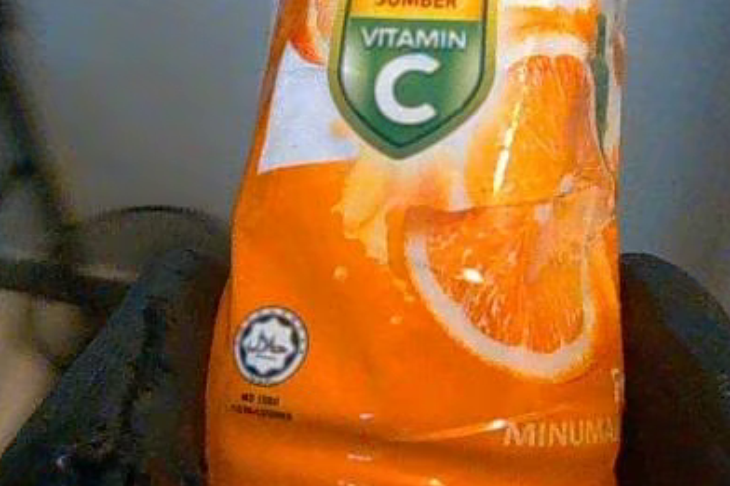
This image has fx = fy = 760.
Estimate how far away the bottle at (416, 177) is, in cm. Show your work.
True size ≈ 4.1 cm
Edge pixels: (247, 163), (616, 194)
Apparent size = √((616 − 247)² + (194 − 163)²) = 370 px
Depth = focal length × true size ÷ apparent size = 760 × 4.1 ÷ 370 = 8.4 cm
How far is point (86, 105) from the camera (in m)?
0.846
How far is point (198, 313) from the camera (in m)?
0.082
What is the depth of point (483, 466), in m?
0.072
